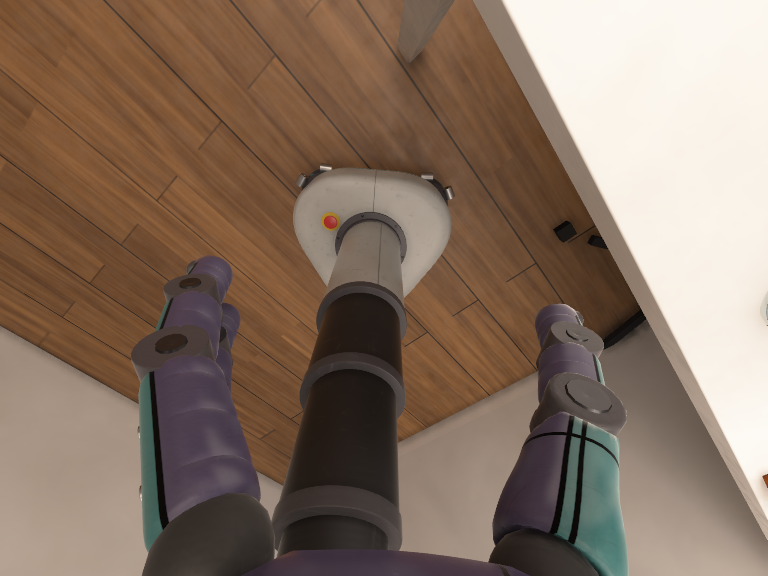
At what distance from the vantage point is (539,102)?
0.736 feet

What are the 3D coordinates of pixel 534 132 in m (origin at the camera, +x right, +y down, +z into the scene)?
(0.440, -0.454, 0.935)

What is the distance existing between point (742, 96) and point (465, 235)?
35.32 inches

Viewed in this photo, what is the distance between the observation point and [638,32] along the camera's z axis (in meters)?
0.186

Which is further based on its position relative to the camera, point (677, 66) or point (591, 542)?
point (677, 66)

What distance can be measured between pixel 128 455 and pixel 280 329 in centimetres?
89.3

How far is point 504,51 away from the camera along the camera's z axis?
0.221 metres

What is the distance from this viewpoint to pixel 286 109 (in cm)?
91.3

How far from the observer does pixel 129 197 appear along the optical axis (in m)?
1.043

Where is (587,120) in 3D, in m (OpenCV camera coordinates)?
(0.133, -0.109, 0.209)

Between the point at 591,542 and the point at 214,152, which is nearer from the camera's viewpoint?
the point at 591,542

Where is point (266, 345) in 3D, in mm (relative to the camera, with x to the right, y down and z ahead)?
(-495, 242, 1347)

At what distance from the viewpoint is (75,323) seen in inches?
51.21

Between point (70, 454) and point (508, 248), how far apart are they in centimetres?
184.7

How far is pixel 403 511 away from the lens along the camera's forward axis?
4.493 ft

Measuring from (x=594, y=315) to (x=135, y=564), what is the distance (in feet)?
6.593

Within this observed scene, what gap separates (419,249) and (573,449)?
80.5 centimetres

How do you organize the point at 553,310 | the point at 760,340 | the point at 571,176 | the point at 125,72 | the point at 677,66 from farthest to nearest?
the point at 125,72, the point at 760,340, the point at 571,176, the point at 677,66, the point at 553,310

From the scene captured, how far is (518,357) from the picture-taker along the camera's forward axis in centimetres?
136.4

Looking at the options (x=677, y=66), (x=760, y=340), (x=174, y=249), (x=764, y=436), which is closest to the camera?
(x=677, y=66)

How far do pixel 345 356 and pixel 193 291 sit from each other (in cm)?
31.8

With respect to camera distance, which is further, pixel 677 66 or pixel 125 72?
pixel 125 72

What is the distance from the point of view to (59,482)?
3.901 ft
